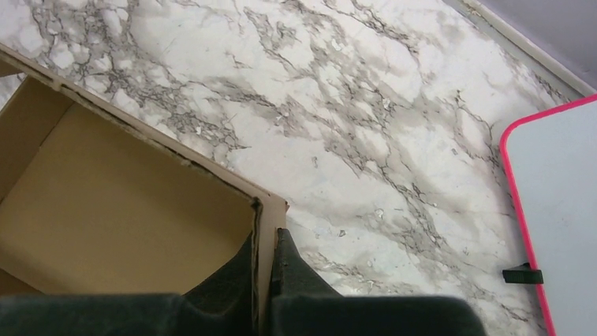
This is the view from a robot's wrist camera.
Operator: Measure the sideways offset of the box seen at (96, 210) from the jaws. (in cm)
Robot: 17.7 cm left to line up with the box.
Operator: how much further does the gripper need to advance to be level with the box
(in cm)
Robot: 11.5 cm from the fingertips.
